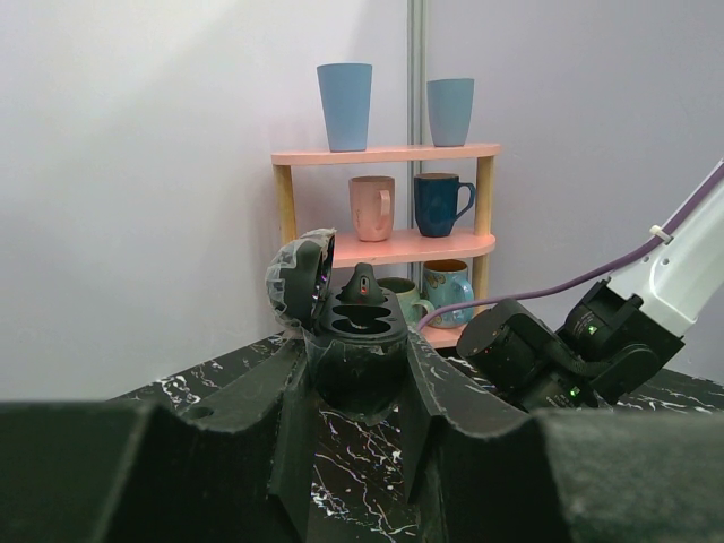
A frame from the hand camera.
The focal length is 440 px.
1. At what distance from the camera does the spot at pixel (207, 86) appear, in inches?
27.6 in
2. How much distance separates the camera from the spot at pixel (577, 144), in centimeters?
79.7 cm
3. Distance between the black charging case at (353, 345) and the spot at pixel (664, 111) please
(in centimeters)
80.6 cm
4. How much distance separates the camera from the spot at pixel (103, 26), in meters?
0.586 m
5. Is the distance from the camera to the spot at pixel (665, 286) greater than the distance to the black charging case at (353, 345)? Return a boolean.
true
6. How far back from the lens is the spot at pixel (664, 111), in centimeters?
69.2 cm
